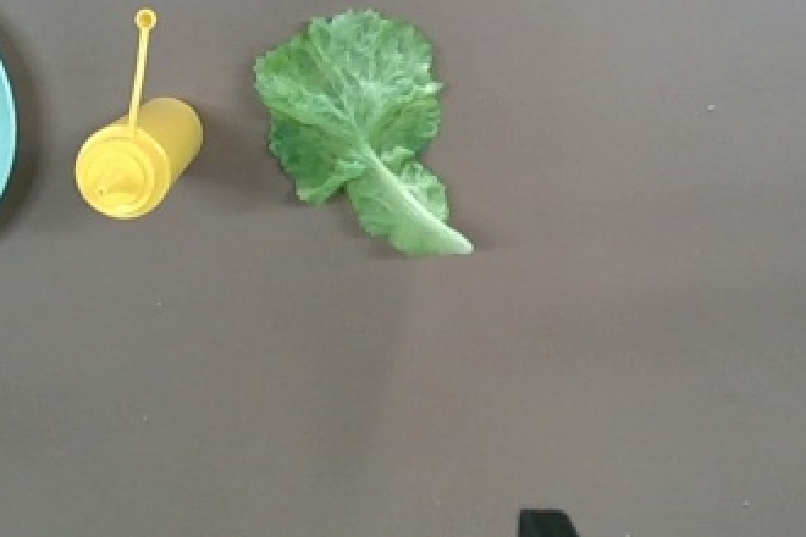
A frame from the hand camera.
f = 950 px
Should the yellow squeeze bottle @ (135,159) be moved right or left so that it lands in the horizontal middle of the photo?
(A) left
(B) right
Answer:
(B) right
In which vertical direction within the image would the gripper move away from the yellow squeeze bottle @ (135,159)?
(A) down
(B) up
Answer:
(A) down
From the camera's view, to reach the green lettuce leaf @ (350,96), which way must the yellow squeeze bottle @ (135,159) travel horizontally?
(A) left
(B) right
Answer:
(B) right
